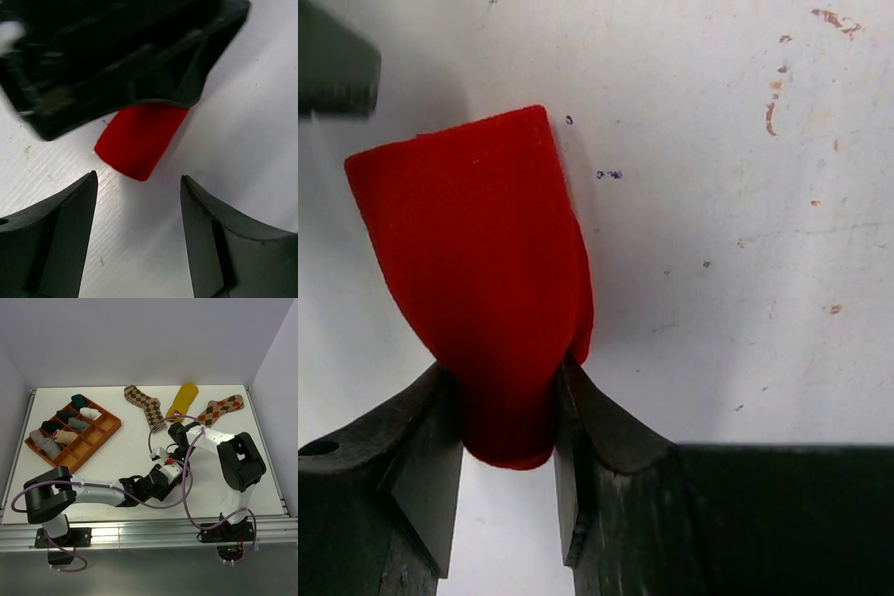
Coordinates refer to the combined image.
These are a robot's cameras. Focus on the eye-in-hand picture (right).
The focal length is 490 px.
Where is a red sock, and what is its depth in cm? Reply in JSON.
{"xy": [474, 261], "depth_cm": 10.6}
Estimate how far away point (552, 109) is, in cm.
11.6
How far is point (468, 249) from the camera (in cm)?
10.5
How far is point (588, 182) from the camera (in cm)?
12.2
